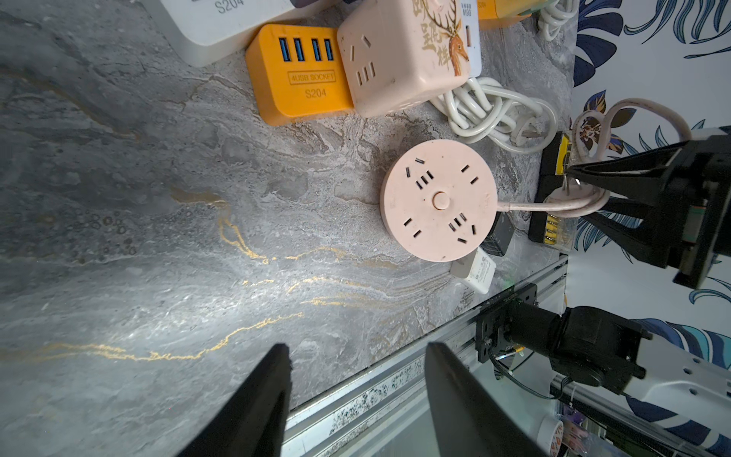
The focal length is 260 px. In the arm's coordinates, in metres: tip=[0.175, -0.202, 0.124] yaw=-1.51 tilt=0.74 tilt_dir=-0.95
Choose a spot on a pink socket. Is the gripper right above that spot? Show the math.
Pink socket: pixel (438, 200)
Where the gripper would land: (263, 277)
Error right in the picture ≈ 0.145 m
Error up in the picture ≈ 0.050 m
Picture right, in the arm's axes = (cos(yaw), sin(yaw)) = (cos(-1.51), sin(-1.51)) = (0.061, -0.998)
Picture up, in the arm's axes = (-sin(yaw), cos(yaw)) = (0.998, 0.061)
Move = error right * picture right + error up * picture up = 0.145 * (0.061, -0.998) + 0.050 * (0.998, 0.061) = (0.059, -0.142) m
Goal = tip + move = (0.175, -0.202) + (0.059, -0.142) = (0.234, -0.344) m
Length of the move = sqrt(0.059^2 + (-0.142)^2) = 0.154 m
Lined up (within 0.02 m)? 0.154 >= 0.02, so no
